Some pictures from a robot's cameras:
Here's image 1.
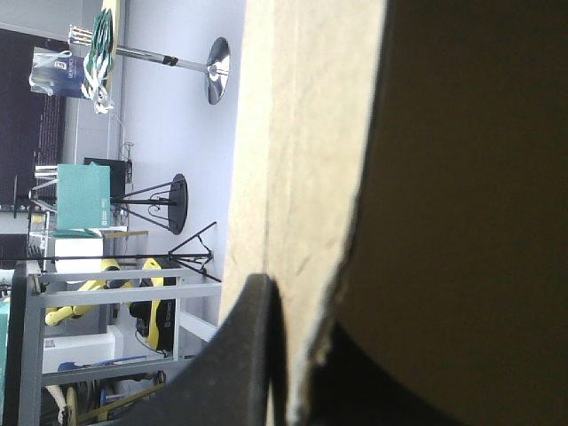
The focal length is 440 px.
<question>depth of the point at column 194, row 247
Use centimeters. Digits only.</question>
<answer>273</answer>
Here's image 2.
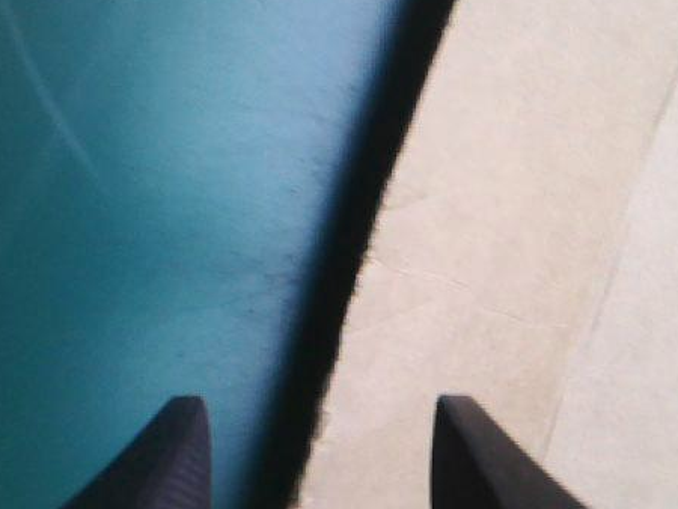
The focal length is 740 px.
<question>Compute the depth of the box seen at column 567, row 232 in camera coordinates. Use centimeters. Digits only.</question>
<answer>26</answer>
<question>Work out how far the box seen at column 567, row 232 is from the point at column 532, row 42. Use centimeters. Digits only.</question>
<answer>7</answer>
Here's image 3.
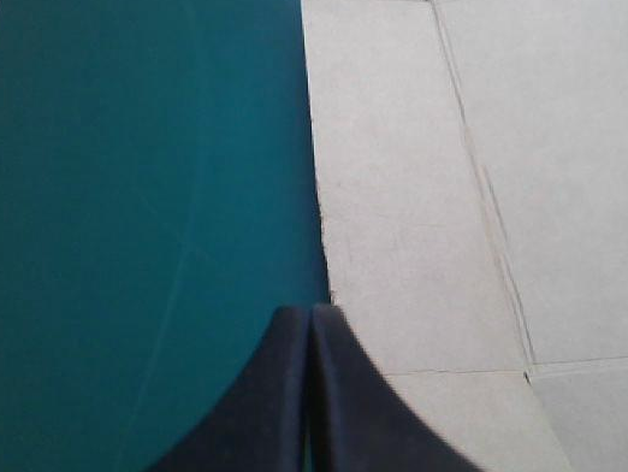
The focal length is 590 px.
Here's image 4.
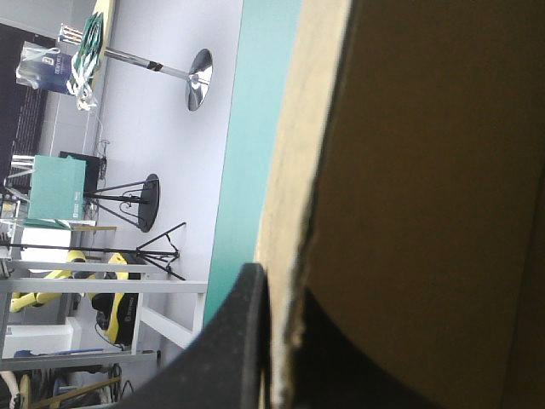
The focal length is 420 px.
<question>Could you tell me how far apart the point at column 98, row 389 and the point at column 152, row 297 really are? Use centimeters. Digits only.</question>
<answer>71</answer>
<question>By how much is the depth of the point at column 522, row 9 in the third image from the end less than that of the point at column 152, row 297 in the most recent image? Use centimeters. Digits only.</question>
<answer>271</answer>
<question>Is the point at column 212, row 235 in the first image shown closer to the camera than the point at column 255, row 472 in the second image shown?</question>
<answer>No.</answer>
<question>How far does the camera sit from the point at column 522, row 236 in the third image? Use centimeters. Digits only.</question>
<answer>34</answer>
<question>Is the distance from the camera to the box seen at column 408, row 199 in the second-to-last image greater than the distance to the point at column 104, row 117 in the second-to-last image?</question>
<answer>No.</answer>
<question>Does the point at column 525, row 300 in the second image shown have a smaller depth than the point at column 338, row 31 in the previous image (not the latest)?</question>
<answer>Yes.</answer>
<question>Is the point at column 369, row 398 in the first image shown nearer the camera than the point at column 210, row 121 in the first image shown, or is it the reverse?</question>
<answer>point at column 369, row 398 in the first image shown</answer>
